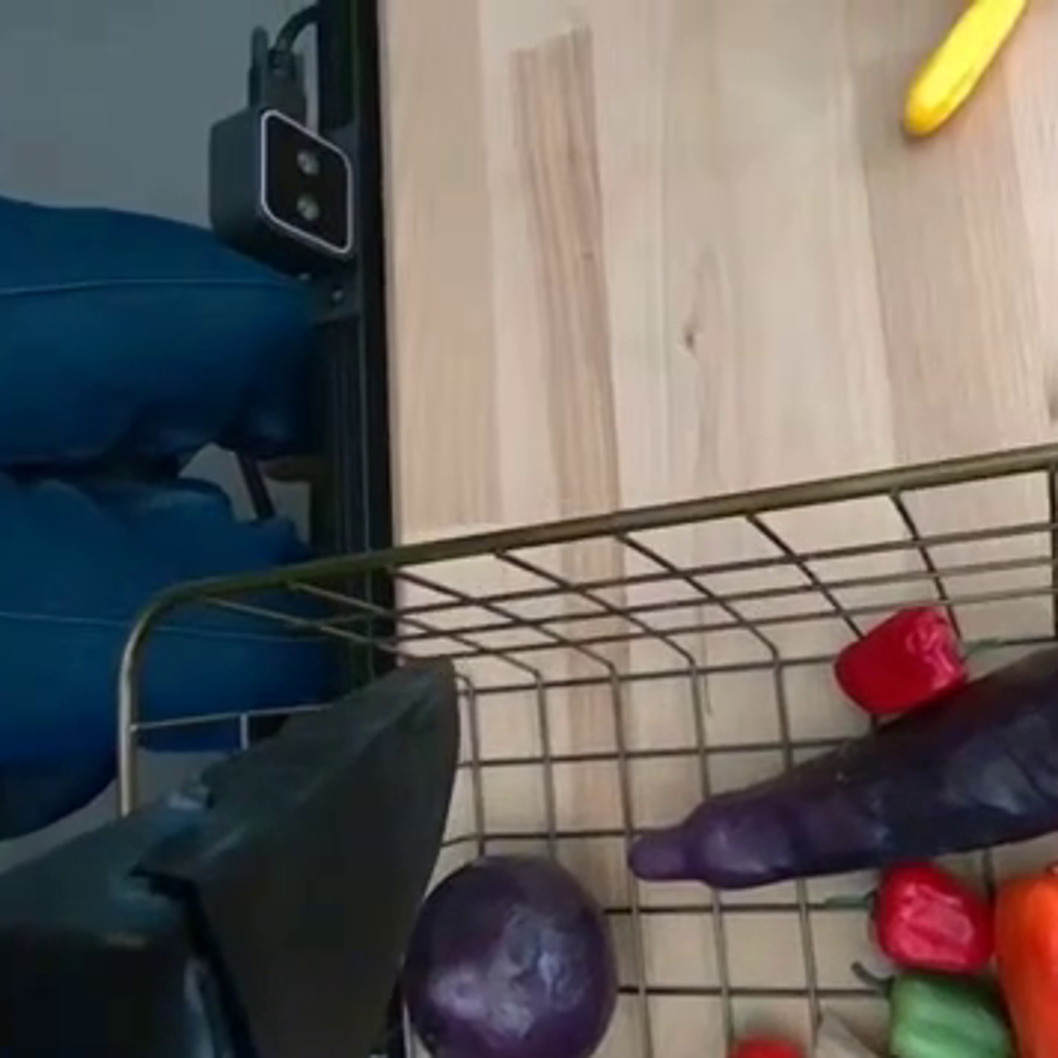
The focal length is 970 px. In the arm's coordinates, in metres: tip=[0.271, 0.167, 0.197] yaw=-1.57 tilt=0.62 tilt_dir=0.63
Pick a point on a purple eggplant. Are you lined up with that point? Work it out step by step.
Purple eggplant: at (946, 780)
Going straight down, the gripper lands at: (958, 678)
Error right in the image ≈ -0.003 m
Error up in the image ≈ -0.027 m
Image right, in the arm's axes = (cos(yaw), sin(yaw)) = (cos(-1.57), sin(-1.57)) = (0.001, -1.000)
Image up, in the arm's axes = (-sin(yaw), cos(yaw)) = (1.000, 0.001)
Move = error right × image right + error up × image up = -0.003 × (0.001, -1.000) + (-0.027) × (1.000, 0.001) = (-0.027, 0.003) m
Goal = tip + move = (0.271, 0.167) + (-0.027, 0.003) = (0.244, 0.170) m
Distance to move = √((-0.027)² + 0.003²) = 0.027 m
Lined up (within 0.02 m)? 0.027 ≥ 0.02, so no
